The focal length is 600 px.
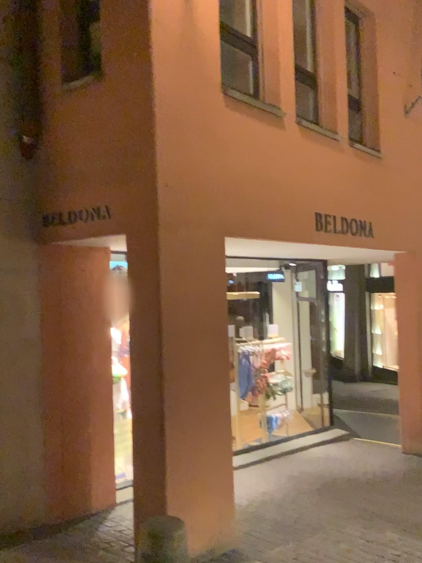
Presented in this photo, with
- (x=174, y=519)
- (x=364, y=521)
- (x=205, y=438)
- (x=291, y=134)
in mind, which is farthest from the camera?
(x=291, y=134)

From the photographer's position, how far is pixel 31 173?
4.31 metres

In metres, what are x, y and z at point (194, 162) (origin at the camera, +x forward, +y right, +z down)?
(4.11, -0.12, -0.83)

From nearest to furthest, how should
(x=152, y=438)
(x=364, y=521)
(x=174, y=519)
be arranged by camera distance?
(x=174, y=519) → (x=152, y=438) → (x=364, y=521)

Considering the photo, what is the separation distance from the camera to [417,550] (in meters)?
4.14

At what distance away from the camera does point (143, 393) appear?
145 inches

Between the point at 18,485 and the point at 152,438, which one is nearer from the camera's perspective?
the point at 152,438

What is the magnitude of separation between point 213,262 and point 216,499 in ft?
5.40

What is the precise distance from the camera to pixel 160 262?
3772 millimetres

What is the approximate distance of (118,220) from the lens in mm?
3762

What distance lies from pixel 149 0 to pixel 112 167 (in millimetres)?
1085

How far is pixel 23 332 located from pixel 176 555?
1.97 meters

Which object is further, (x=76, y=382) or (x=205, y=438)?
(x=76, y=382)

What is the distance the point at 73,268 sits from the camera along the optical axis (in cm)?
472

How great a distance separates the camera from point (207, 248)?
4196mm

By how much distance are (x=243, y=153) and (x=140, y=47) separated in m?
1.18

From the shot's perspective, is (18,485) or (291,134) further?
(291,134)

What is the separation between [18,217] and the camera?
4.29m

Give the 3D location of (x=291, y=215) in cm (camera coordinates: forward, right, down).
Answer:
(488, 66, -54)

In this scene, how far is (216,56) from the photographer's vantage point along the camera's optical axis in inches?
171

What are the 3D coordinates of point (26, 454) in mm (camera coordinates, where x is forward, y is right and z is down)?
(4339, -1353, 1273)

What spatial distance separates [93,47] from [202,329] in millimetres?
2086

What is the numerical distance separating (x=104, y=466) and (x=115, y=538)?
0.76 m
